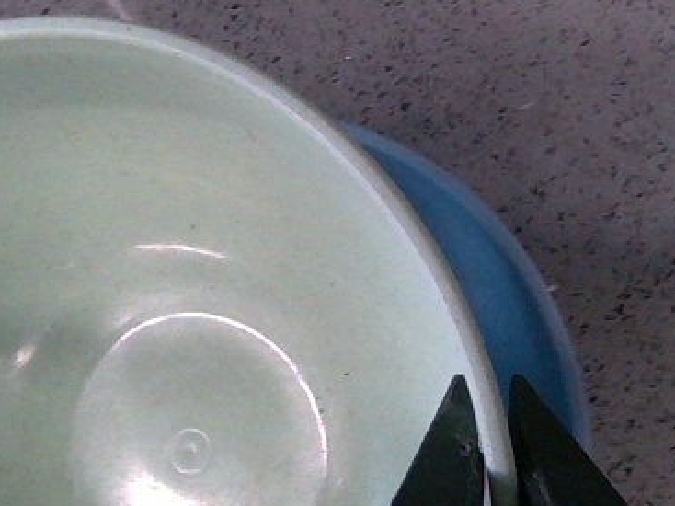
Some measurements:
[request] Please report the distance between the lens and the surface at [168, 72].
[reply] 94 mm
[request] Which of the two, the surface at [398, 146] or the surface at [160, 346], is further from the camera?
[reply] the surface at [398, 146]
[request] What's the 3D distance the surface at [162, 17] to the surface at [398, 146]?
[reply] 81 mm
